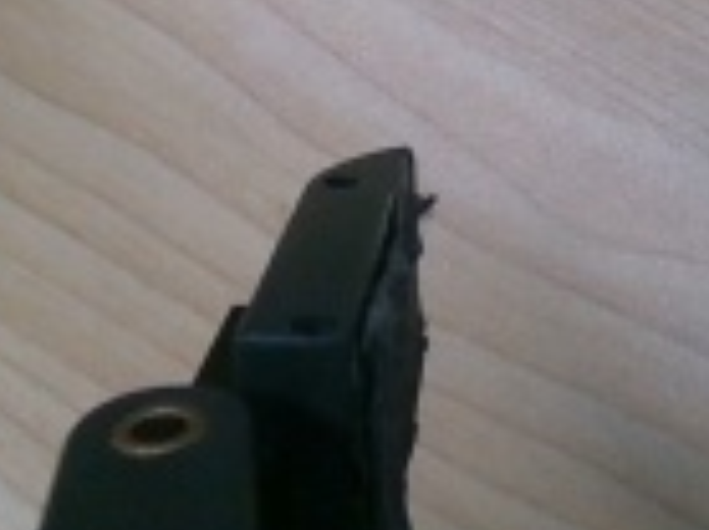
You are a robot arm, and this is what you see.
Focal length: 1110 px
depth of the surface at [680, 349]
13.7 cm
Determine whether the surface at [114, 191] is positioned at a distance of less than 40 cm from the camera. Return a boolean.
True
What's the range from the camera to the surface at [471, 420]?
14.0 cm
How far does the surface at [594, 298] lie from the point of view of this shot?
14.2 cm
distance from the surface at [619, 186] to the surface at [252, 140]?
5.2 cm
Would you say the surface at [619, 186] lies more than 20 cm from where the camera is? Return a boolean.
False
